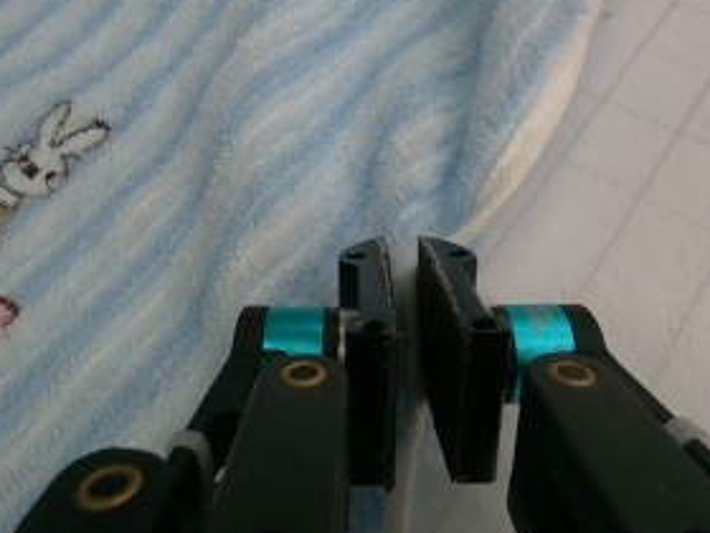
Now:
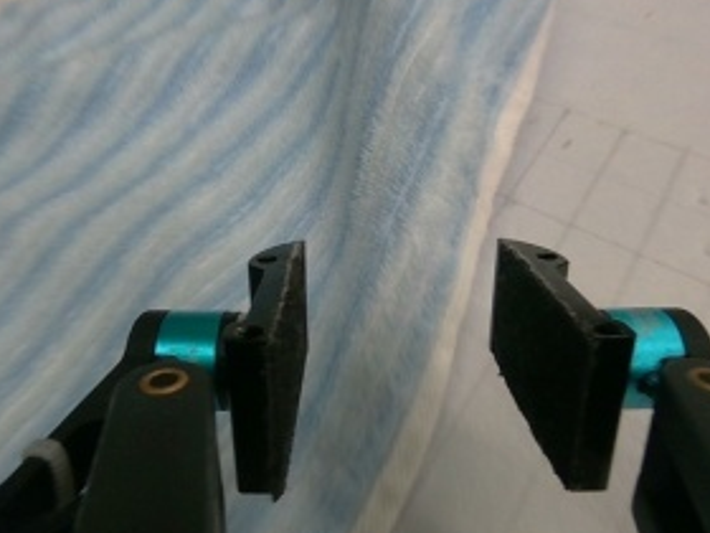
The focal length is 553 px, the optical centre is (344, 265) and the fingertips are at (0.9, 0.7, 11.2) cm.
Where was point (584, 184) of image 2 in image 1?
[623, 58]
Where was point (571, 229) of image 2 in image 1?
[605, 103]
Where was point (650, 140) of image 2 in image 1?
[702, 12]
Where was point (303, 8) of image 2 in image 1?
out of view
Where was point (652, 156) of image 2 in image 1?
[703, 29]
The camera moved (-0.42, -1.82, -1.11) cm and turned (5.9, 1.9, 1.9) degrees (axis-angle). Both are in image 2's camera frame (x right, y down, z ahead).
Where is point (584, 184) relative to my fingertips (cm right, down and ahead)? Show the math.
Match in image 1: (623, 58)
Lens distortion: small
Corrected for the turn = (623, 58) rotated by (-5.9, -1.9, -1.9) degrees = (586, 115)
Parallax in y = 115 - 184 = -69 px
Pixels from centre = 115 - 265 = -150 px
Depth = (focal length * move down - pixels from centre * move ahead) / parallax = (553 * (-1.82) - (-150) * (-1.11)) / (-69) = (-1006.46 - 166.5) / (-69) = -1172.96 / (-69) = 17.0 cm
Right of the camera = (x - centre x) * depth / focal length = (584 - 344) * 17.0 / 553 = 7.4 cm
Down from the camera = (y - centre y) * depth / focal length = (184 - 265) * 17.0 / 553 = -2.5 cm
From the fingertips = (right, down, depth) - fingertips = (7.4, -2.5, 17.0) - (0.9, 0.7, 11.2) = (6.5, -3.2, 5.8) cm
If I closed now, would that point be between the fingertips? no
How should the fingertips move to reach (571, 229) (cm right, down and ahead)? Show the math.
Match in image 1: (605, 103)
Lens distortion: small
Corrected for the turn = (605, 103) rotated by (-5.9, -1.9, -1.9) degrees = (572, 157)
Parallax in y = 157 - 229 = -72 px
Pixels from centre = 157 - 265 = -108 px
Depth = (focal length * move down - pixels from centre * move ahead) / parallax = (553 * (-1.82) - (-108) * (-1.11)) / (-72) = (-1006.46 - 119.88) / (-72) = -1126.34 / (-72) = 15.6 cm
Right of the camera = (x - centre x) * depth / focal length = (571 - 344) * 15.6 / 553 = 6.4 cm
Down from the camera = (y - centre y) * depth / focal length = (229 - 265) * 15.6 / 553 = -1.0 cm
From the fingertips = (right, down, depth) - fingertips = (6.4, -1.0, 15.6) - (0.9, 0.7, 11.2) = (5.5, -1.7, 4.4) cm
If I closed now, would that point be between the fingertips? no
